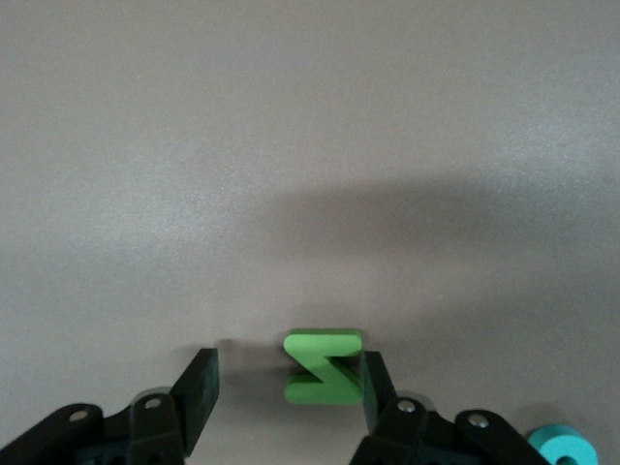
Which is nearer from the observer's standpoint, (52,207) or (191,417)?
(191,417)

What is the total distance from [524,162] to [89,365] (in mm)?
207

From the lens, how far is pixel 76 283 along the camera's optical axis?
0.537 ft

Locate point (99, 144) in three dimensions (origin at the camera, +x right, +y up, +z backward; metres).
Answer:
(-0.091, 0.039, -0.159)

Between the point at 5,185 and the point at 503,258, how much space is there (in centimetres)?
21.5

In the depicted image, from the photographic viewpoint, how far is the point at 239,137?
156mm

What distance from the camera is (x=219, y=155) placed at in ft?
0.516

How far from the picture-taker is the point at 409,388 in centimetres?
16.1

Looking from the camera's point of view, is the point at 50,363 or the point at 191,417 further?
the point at 50,363

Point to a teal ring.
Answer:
(567,448)

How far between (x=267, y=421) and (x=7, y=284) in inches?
5.14

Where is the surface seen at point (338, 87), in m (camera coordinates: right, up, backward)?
(0.010, 0.061, -0.153)

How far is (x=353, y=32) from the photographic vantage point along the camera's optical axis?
15.2 cm

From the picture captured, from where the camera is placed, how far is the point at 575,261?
0.507 feet

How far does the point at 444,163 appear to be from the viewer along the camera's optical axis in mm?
154

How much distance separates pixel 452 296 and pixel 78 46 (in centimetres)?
18.9

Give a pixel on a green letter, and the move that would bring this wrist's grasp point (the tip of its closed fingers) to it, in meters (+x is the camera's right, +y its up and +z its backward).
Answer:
[324, 366], offset (0.015, 0.008, 0.009)

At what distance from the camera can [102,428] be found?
0.106m

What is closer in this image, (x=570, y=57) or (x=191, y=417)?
(x=191, y=417)
